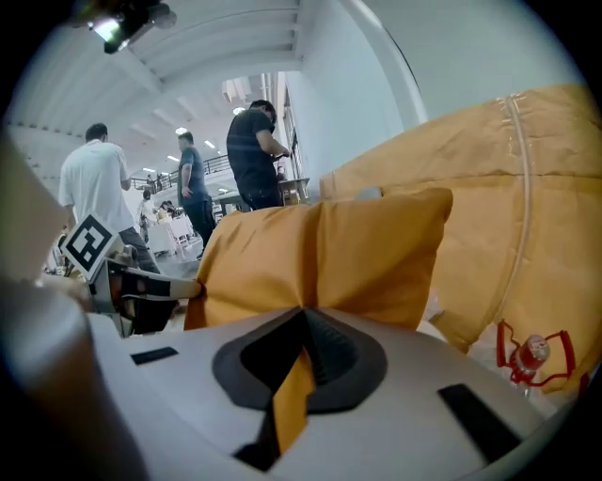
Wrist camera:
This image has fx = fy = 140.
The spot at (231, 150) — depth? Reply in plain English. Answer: Close to 0.89 metres.
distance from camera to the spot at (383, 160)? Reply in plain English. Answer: Somewhere near 0.61 metres.
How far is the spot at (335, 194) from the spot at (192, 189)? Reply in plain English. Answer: approx 1.65 metres
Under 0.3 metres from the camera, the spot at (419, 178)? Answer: No.
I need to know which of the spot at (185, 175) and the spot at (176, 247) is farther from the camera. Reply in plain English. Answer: The spot at (176, 247) lies farther out.
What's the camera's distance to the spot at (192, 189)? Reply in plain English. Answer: Roughly 1.42 metres from the viewpoint.
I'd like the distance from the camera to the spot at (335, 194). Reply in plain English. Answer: The camera is 1.26 metres from the spot at (335, 194).
